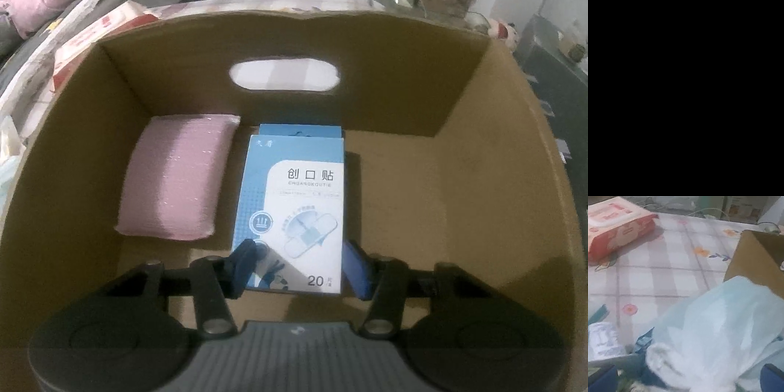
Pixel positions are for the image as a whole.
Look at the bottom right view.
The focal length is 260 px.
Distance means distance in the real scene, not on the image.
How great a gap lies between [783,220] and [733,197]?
1.258 ft

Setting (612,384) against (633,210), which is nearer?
(612,384)

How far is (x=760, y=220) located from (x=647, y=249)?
60.51 inches

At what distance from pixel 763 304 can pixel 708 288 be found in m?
0.198

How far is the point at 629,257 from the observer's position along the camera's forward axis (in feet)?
1.463

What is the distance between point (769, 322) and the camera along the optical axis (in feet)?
0.712

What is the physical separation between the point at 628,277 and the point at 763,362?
27.8 cm

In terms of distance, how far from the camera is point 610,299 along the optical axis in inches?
14.13

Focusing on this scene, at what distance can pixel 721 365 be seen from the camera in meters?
0.190

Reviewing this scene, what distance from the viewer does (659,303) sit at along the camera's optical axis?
0.377m

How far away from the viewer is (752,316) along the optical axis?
217 millimetres

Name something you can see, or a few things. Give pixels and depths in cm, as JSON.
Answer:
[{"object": "pale blue plastic bag", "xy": [728, 328], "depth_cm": 21.0}, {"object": "red-and-white wet wipes pack", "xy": [605, 225], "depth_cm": 41.4}]

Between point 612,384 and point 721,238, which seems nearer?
point 612,384

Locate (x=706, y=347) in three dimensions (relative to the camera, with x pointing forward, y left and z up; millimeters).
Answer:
(206, -16, -44)

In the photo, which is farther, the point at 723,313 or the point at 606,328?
the point at 606,328

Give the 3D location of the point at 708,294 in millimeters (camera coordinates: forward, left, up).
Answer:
(267, -23, 0)

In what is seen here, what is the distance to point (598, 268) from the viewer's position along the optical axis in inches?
15.93

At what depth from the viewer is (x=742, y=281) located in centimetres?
27.4
